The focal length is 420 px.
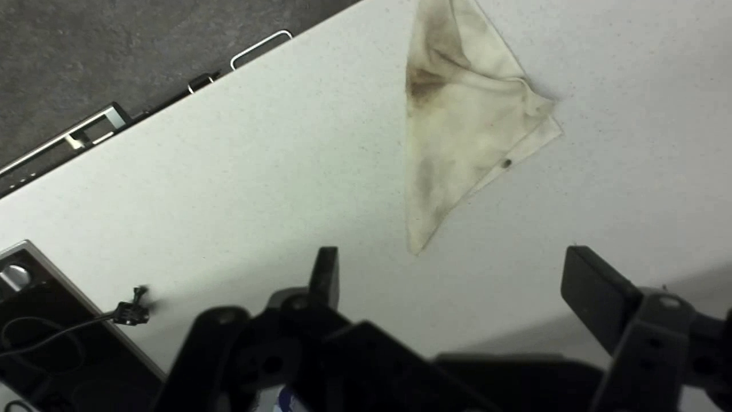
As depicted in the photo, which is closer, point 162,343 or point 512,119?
point 512,119

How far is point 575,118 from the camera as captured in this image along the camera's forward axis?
0.55 meters

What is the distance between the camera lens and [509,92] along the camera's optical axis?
21.12 inches

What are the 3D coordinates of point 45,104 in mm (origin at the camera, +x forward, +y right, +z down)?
(1591, -1220, -391)

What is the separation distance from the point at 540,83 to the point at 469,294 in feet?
1.18

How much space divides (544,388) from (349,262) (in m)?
0.61

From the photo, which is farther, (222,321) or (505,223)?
(505,223)

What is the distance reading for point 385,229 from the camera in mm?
658

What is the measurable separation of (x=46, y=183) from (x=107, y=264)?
0.16m

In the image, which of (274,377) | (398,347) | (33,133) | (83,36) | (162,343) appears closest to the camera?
(398,347)

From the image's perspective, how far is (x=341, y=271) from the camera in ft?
2.31

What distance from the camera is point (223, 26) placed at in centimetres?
142.3

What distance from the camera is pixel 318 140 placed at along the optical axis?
1.932 feet

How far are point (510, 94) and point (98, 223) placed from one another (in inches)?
25.64

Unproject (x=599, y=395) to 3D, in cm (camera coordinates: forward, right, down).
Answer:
(7.5, 4.1, 3.3)

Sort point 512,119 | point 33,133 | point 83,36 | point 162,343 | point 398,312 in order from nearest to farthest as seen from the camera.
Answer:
point 512,119 < point 398,312 < point 162,343 < point 83,36 < point 33,133

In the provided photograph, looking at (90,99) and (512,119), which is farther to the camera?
(90,99)

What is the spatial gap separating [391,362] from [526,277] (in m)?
0.66

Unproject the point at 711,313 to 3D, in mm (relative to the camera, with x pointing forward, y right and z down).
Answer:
(711, 583, 179)

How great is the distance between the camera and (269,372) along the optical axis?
115 millimetres

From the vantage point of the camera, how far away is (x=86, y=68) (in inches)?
59.72

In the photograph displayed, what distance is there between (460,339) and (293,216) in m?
0.38

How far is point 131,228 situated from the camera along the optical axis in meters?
0.67
